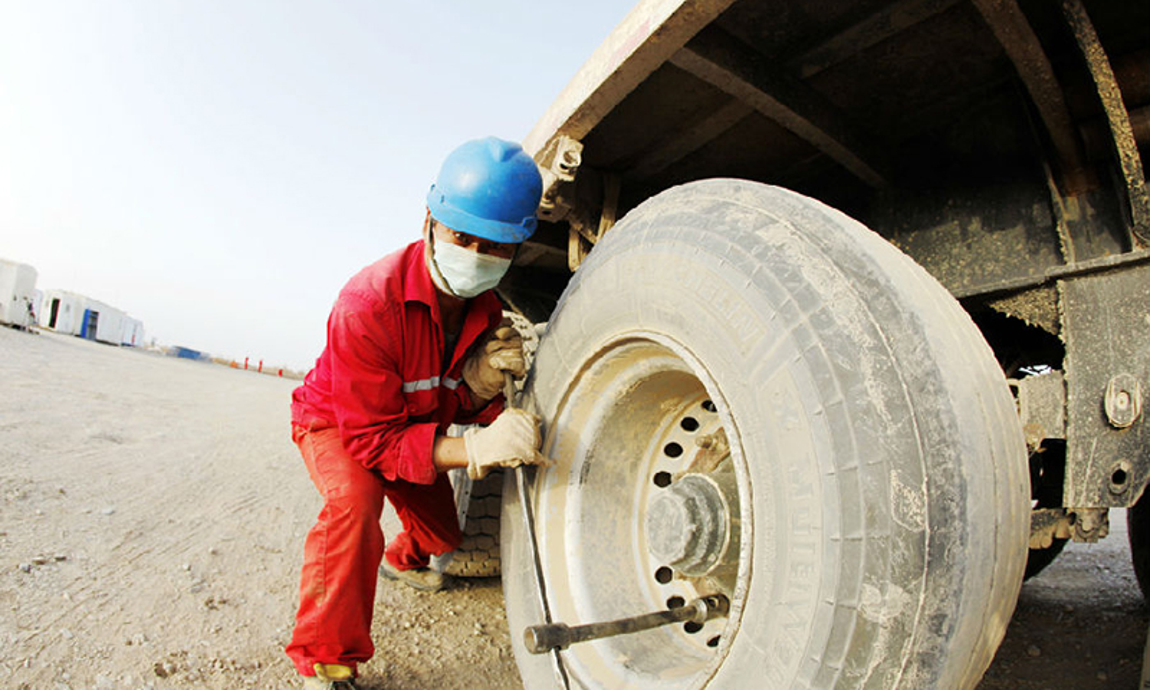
If I'm looking through this camera, how far away is the white face mask? -> 1.89 meters
Estimate the distance that separates the blue hard hat seen at (x=488, y=190) and the white work glove seen at (x=503, y=443). -> 0.60 meters
Report the depth value at the red coveralls. -> 1.84 meters
Can you tell how far the blue hard hat is from the camera? -> 1.80 meters
